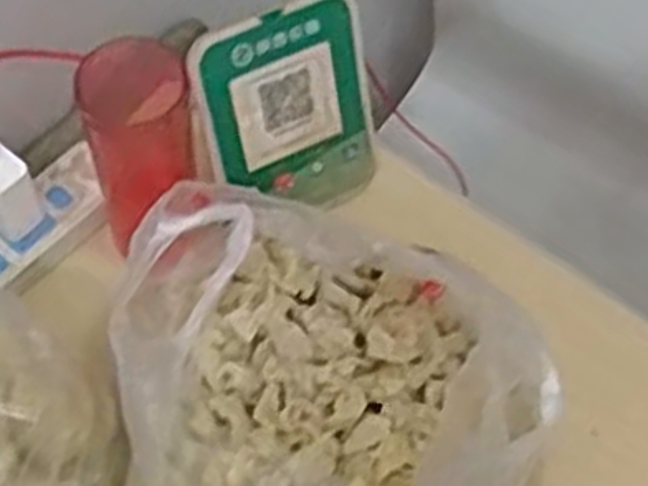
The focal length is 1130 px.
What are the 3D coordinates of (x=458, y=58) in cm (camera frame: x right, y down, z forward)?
(13.8, -19.0, 119.2)

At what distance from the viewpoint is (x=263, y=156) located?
744 millimetres

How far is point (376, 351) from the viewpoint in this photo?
66.4 centimetres

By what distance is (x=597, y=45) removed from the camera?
3.546 feet

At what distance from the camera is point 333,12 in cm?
71.1

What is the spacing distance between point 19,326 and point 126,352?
0.060 metres

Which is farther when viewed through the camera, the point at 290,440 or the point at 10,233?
the point at 10,233

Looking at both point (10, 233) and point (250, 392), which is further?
point (10, 233)

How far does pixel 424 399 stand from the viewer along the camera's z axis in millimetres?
653

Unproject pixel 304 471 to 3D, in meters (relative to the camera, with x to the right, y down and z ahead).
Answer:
(-0.011, 0.130, 0.636)

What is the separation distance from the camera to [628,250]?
115.9 centimetres

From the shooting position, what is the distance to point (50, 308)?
76.8 centimetres

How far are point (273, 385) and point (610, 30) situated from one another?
572 mm

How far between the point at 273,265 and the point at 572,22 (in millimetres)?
514

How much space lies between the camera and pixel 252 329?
670mm

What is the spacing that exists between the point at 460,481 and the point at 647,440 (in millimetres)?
165

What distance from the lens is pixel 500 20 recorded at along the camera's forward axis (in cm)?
112.8

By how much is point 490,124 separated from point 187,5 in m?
0.414

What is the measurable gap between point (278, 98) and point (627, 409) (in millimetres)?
293

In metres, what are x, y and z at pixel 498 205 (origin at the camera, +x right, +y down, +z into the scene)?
(0.187, -0.039, 1.240)
